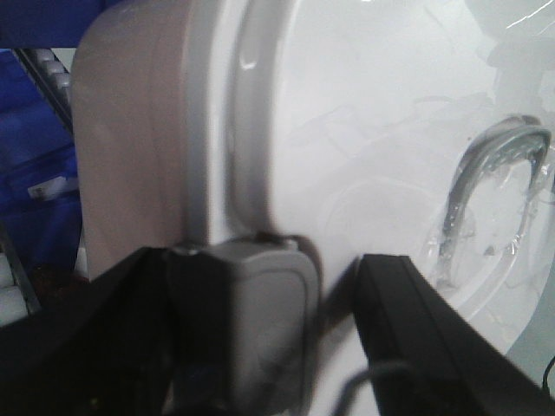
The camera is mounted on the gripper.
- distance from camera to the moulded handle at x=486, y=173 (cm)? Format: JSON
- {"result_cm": 15.3}
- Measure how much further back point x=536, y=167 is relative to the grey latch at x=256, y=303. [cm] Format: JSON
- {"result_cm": 9.3}
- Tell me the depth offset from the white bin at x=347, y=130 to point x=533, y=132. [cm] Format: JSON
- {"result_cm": 6.4}
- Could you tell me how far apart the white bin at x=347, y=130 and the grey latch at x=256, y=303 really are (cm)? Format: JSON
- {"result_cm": 4.5}
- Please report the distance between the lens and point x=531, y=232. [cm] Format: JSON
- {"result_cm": 21.3}
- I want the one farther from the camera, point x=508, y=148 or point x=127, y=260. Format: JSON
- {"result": "point x=508, y=148"}
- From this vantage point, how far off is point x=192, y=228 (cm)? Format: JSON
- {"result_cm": 9.4}
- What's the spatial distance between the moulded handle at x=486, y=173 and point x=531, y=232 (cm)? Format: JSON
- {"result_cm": 8.5}
